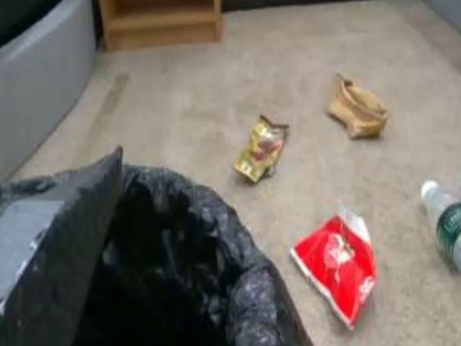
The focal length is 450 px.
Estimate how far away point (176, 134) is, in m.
1.062
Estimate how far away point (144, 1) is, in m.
1.717
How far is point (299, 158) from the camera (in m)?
0.954
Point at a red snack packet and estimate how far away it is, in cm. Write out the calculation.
Pixel: (336, 256)
Edge pixels: (319, 290), (372, 248)
Size in the image = √((372 - 319)² + (290 - 248)²) = 68 px
Actual size ≈ 9.3 cm
Depth = focal length × actual size / size in the image = 450 × 9.3 / 68 = 61.5 cm
